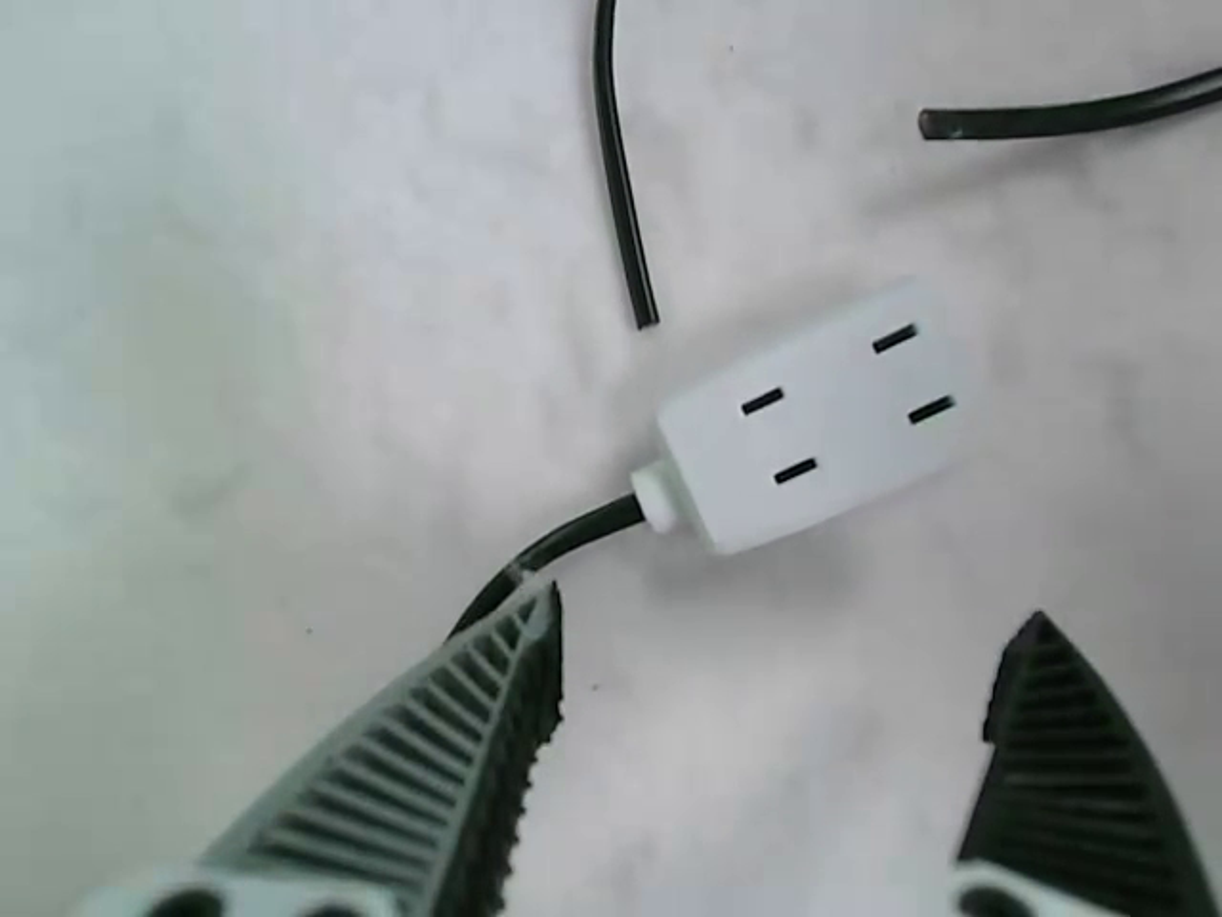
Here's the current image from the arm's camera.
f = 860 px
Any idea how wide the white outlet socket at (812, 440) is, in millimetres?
28 mm.
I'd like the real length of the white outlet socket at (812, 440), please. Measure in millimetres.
54 mm.
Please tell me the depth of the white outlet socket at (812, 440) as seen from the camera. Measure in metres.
0.129 m.
